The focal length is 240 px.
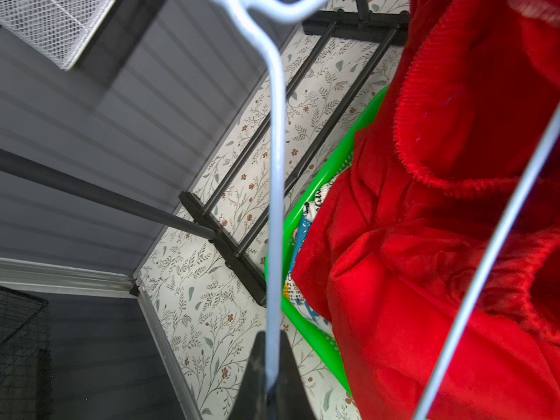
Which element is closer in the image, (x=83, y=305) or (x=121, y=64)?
(x=121, y=64)

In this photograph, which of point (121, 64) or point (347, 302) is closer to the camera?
point (347, 302)

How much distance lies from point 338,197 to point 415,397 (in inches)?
7.65

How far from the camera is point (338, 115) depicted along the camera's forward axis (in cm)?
48.0

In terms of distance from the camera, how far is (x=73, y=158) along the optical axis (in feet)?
1.61

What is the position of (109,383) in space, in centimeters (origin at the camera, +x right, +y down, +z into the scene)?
(-34.6, 32.7, 45.9)

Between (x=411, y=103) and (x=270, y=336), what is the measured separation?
17.1 centimetres

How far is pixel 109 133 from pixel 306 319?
551 millimetres

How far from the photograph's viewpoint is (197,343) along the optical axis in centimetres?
49.1

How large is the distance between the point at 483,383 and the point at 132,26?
68.2 centimetres

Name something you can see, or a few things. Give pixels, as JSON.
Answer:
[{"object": "hanger", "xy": [275, 182]}]

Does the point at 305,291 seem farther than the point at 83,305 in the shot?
No

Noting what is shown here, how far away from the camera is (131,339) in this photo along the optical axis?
0.57 metres

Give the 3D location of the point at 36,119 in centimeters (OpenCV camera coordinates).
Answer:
(-46.3, -16.1, 42.5)

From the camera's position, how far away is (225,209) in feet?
1.90

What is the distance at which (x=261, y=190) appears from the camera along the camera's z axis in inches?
21.31

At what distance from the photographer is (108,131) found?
20.12 inches

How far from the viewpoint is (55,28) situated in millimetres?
313
